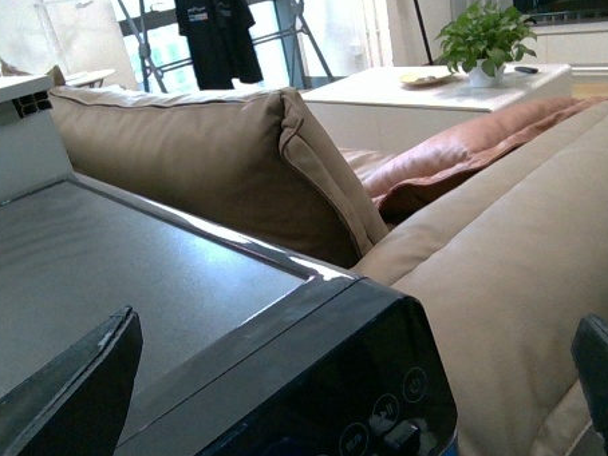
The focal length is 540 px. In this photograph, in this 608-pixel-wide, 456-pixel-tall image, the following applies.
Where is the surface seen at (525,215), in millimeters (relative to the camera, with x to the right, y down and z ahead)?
(238, -13, 573)

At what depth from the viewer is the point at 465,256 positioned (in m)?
0.519

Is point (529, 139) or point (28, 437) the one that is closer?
point (28, 437)

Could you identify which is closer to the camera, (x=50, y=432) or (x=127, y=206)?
(x=50, y=432)

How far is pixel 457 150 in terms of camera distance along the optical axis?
38.12 inches

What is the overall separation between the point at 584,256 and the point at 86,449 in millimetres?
542

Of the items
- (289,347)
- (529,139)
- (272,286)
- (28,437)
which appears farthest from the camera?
(529,139)

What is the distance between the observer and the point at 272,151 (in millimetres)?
630

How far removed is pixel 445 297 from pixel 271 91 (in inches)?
12.79

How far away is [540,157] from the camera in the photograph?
0.779m

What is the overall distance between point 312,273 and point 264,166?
0.356m

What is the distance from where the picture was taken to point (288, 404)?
0.724ft

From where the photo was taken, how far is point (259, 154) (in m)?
0.639

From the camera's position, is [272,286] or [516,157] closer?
[272,286]

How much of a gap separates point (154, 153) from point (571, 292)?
568 mm

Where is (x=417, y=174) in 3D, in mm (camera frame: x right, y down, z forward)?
(213, -101, 1011)

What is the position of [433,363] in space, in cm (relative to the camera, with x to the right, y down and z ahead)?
(6.7, 7.0, 27.5)

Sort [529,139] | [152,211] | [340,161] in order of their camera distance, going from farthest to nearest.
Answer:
1. [529,139]
2. [340,161]
3. [152,211]

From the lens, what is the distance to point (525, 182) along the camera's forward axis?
66.2 cm

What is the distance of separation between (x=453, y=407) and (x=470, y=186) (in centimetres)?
49.3

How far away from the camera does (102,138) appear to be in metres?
0.889

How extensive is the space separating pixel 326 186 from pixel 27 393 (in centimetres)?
60.5

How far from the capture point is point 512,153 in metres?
0.849
